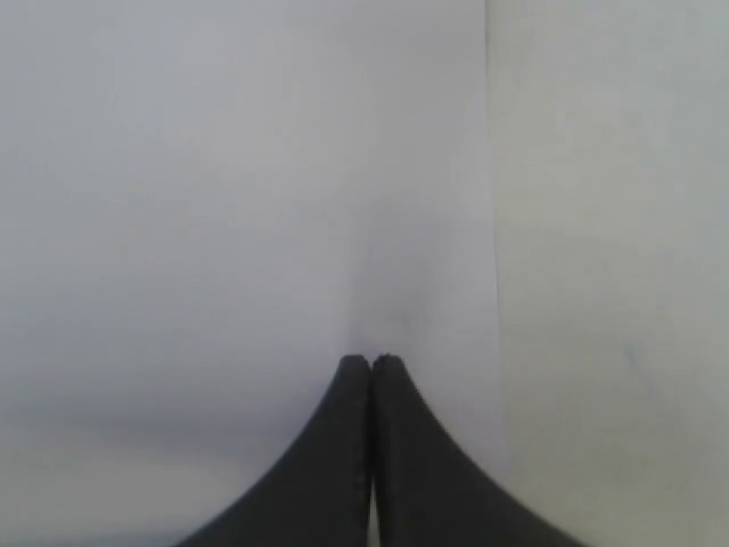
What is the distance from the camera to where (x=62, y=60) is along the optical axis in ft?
0.428

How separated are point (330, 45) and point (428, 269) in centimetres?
5.8

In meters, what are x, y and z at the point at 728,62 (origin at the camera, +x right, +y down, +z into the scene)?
(0.090, -0.046, 0.139)

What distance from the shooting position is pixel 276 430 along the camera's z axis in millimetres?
127

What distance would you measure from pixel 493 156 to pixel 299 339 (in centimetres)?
6.3

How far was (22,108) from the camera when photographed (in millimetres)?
129

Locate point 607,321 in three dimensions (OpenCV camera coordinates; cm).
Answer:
(5.8, 1.7, 13.4)

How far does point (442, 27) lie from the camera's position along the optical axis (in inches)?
5.37

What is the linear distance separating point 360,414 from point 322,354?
4.0cm

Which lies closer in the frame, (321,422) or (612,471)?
(321,422)

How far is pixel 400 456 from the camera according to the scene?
0.079m

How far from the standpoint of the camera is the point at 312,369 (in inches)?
5.07

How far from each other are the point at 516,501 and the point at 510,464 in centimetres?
6.7

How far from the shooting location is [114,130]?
5.12 inches

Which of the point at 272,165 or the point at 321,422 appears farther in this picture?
the point at 272,165

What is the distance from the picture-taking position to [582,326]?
133mm

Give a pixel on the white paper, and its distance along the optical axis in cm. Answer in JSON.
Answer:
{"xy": [229, 170], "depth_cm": 13.1}
